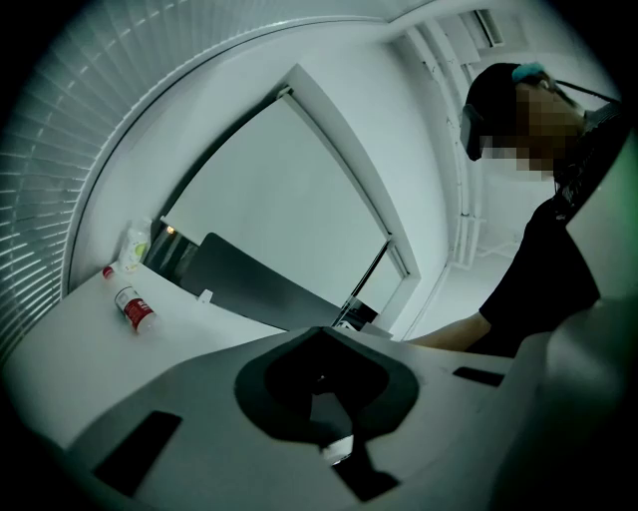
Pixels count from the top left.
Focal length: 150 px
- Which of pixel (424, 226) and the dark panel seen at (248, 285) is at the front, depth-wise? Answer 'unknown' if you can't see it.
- the dark panel seen at (248, 285)
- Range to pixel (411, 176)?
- 0.980 metres
